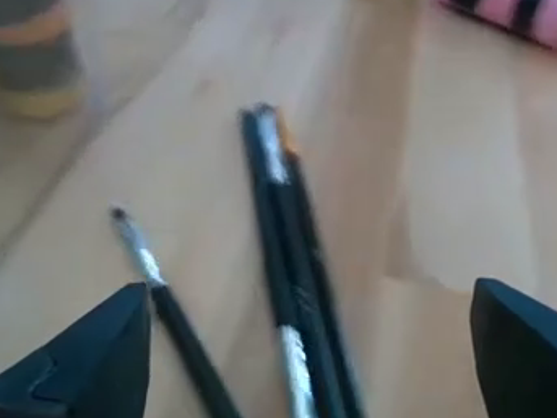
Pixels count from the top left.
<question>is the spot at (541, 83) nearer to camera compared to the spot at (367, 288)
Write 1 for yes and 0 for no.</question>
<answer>0</answer>
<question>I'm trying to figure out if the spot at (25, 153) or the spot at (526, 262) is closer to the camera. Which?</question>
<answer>the spot at (526, 262)</answer>
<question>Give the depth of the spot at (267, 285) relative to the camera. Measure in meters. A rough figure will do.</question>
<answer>0.15 m</answer>
